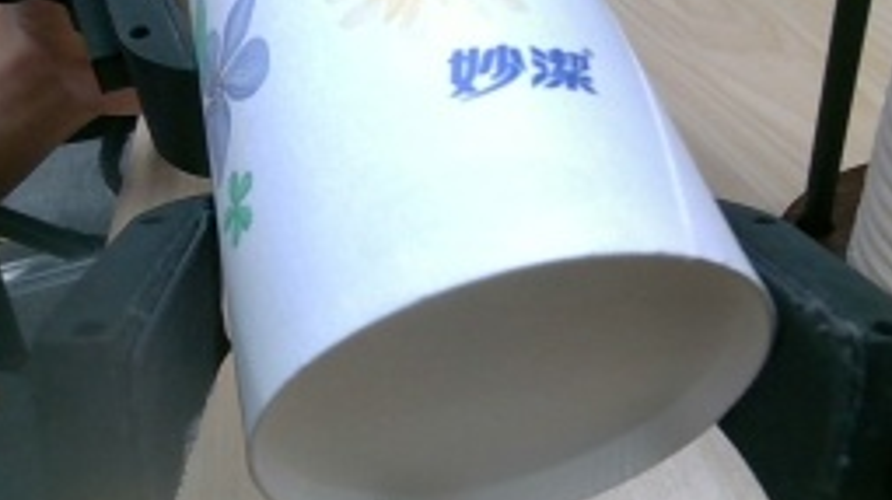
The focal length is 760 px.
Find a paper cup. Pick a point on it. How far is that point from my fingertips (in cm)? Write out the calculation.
Where the fingertips would meet: at (440, 246), depth ≈ 11.2 cm
Paper cup: at (501, 309), depth ≈ 5.8 cm
Forward = object depth - fingertip depth = 5.8 - 11.2 = -5.4 cm
Right of the fingertips ≈ 0.0 cm
Down from the fingertips ≈ 0.2 cm
Distance = √(forward² + right² + down²) = √((-5.4)² + 0.0² + 0.2²) = 5.4 cm
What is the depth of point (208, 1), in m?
0.10
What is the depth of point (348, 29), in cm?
7.2
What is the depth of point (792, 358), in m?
0.07
